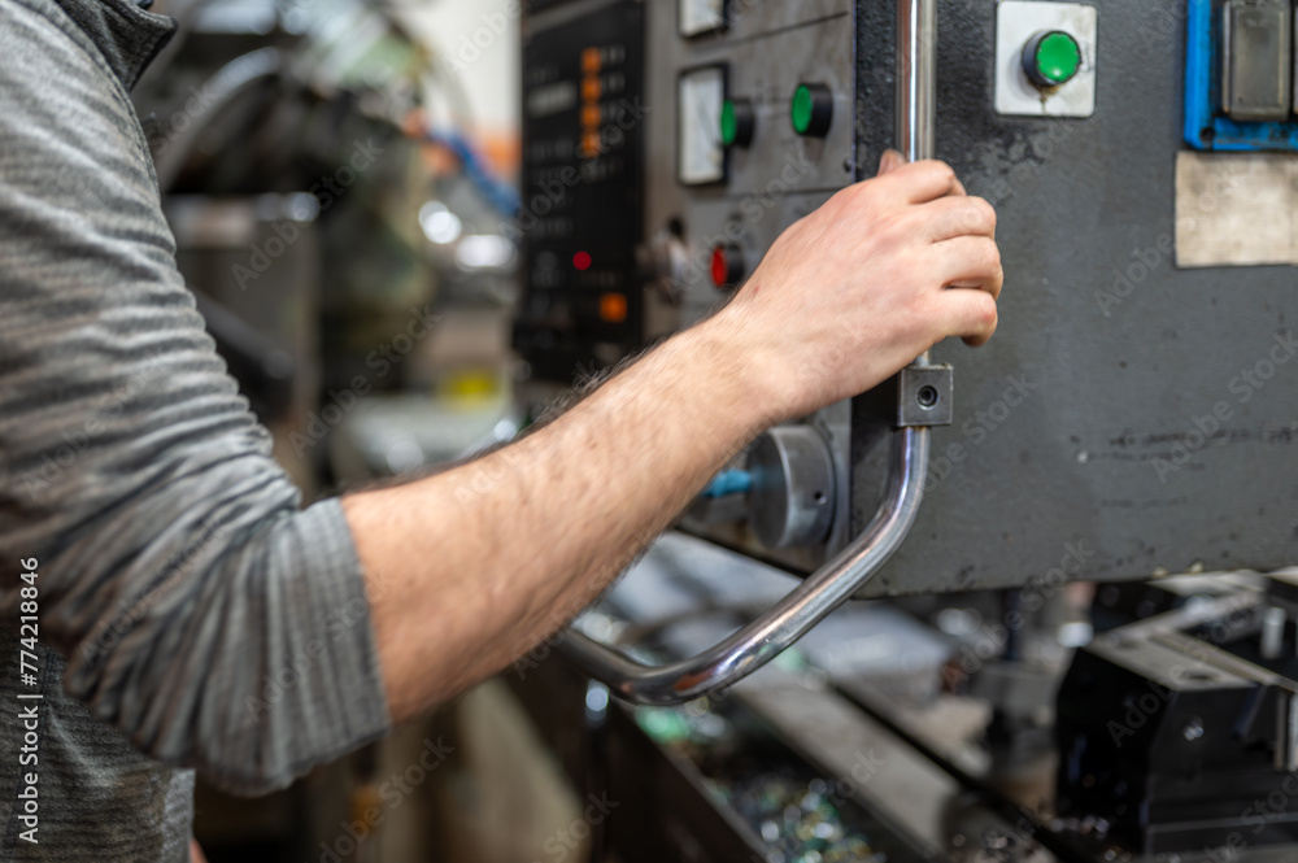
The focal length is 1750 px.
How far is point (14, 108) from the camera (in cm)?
75.7
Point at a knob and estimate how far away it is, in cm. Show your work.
Location: (791, 487)
Opposite edges: (788, 546), (793, 426)
Apparent size = √((793 - 788)² + (546 - 426)²) = 120 px
Real size ≈ 6.9 cm
Distance = focal length × real size / apparent size = 1750 × 6.9 / 120 = 100.6 cm
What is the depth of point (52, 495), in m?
0.747
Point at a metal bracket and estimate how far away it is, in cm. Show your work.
Location: (914, 397)
Opposite edges: (865, 408), (954, 388)
Apparent size = √((954 - 865)² + (408 - 388)²) = 91 px
Real size ≈ 4.8 cm
Distance = focal length × real size / apparent size = 1750 × 4.8 / 91 = 92.3 cm
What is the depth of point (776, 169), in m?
1.049
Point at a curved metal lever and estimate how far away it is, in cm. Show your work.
Location: (783, 613)
Opposite edges: (627, 698), (923, 496)
Apparent size = √((923 - 627)² + (698 - 496)²) = 358 px
Real size ≈ 18.9 cm
Distance = focal length × real size / apparent size = 1750 × 18.9 / 358 = 92.4 cm
